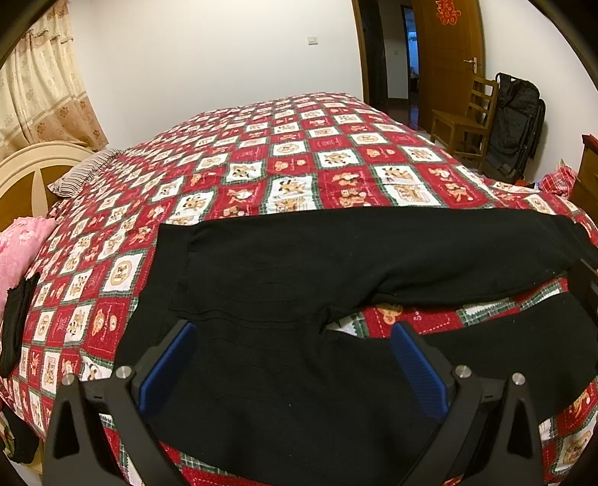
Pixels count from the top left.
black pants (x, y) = x=284, y=286
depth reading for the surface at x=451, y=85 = 1474 mm
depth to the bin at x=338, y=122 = Not in the image
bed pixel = x=299, y=157
